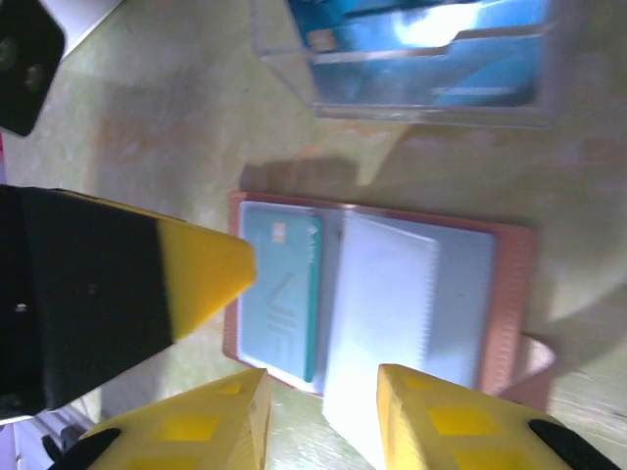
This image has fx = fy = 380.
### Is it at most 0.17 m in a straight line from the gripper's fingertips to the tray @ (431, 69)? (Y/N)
Y

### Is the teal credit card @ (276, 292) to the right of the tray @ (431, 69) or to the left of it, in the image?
left

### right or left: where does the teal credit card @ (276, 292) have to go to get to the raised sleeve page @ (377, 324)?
right

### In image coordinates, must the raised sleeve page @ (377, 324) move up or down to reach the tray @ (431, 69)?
up

